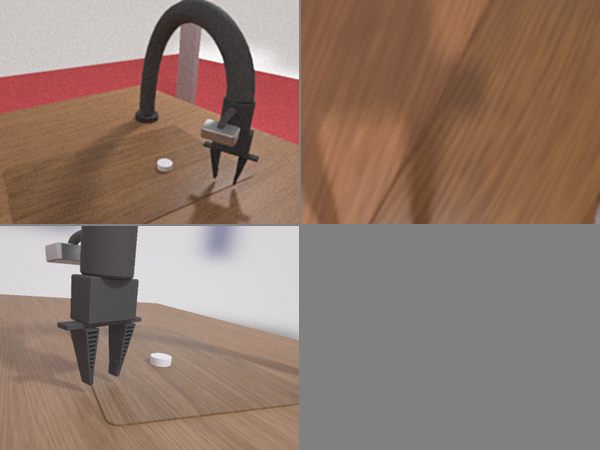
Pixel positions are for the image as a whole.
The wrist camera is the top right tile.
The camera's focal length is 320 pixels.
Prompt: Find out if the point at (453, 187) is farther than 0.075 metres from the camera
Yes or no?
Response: yes

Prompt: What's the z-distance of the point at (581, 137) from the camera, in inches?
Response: approx. 7.2 inches

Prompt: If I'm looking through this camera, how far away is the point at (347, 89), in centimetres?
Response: approx. 15.7 centimetres

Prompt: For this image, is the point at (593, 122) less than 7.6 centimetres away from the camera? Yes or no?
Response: no

